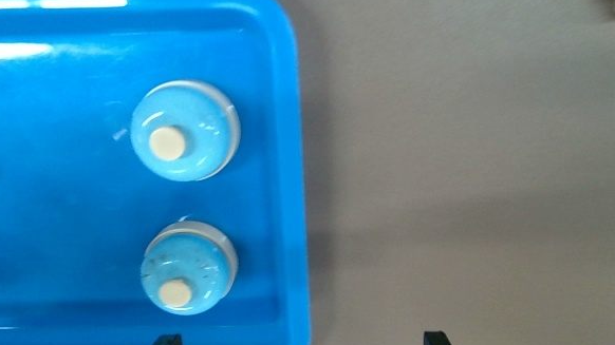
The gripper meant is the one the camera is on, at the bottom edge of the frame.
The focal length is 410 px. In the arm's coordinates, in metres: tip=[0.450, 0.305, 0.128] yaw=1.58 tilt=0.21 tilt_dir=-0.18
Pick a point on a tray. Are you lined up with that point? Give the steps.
Tray: at (79, 52)
Where the gripper would land: (319, 217)
Offset right in the picture ≈ -0.147 m
Offset up in the picture ≈ 0.113 m
Picture right, in the arm's axes = (cos(yaw), sin(yaw)) = (cos(1.58), sin(1.58)) = (-0.009, 1.000)
Picture up, in the arm's axes = (-sin(yaw), cos(yaw)) = (-1.000, -0.009)
Move = offset right × picture right + offset up × picture up = -0.147 × (-0.009, 1.000) + 0.113 × (-1.000, -0.009) = (-0.112, -0.148) m
Target = tip + move = (0.450, 0.305) + (-0.112, -0.148) = (0.338, 0.157) m
Distance to move = √((-0.112)² + (-0.148)²) = 0.186 m
Lined up (within 0.02 m)? 0.186 ≥ 0.02, so no
